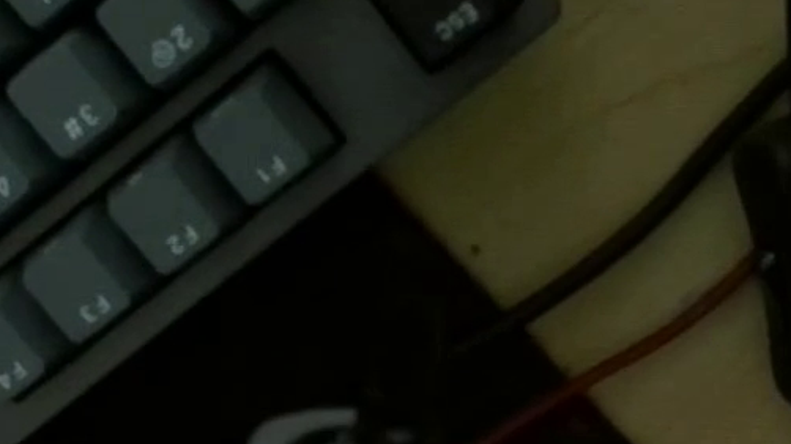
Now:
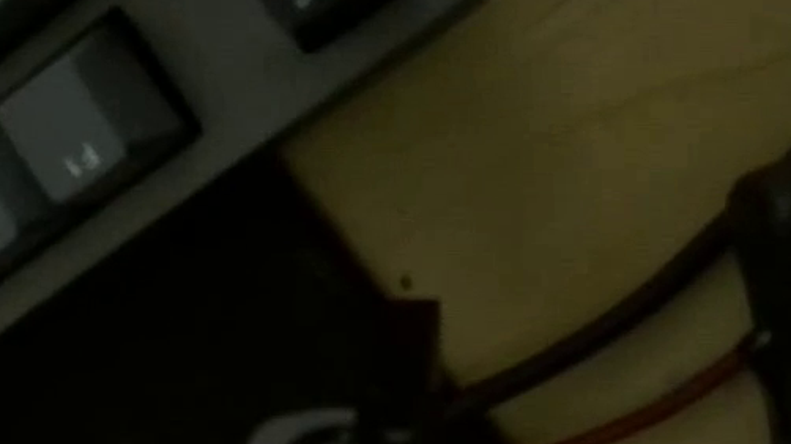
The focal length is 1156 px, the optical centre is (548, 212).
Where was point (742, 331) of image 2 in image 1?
[743, 250]
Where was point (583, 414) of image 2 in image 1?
[622, 337]
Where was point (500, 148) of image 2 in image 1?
[547, 135]
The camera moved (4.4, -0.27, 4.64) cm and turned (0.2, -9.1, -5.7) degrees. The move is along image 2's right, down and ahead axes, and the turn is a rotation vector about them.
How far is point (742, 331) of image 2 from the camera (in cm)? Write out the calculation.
Same point in image 1: (743, 250)
Lens distortion: small
Without the rotation = (743, 250) rotated by (-0.2, 9.1, 5.7) degrees = (933, 285)
Parallax in x = 933 - 742 = 191 px
Pixels from centre = 933 - 548 = 385 px
Depth = (focal length * move right - pixels from centre * move ahead) / parallax = (1156 * 4.4 - 385 * 4.64) / 191 = (5086.4 - 1786.4) / 191 = 3300 / 191 = 17.3 cm
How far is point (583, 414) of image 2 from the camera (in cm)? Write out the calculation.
Same point in image 1: (622, 337)
Lens distortion: small
Without the rotation = (622, 337) rotated by (-0.2, 9.1, 5.7) degrees = (796, 360)
Parallax in x = 796 - 583 = 213 px
Pixels from centre = 796 - 548 = 248 px
Depth = (focal length * move right - pixels from centre * move ahead) / parallax = (1156 * 4.4 - 248 * 4.64) / 213 = (5086.4 - 1150.72) / 213 = 3935.68 / 213 = 18.5 cm
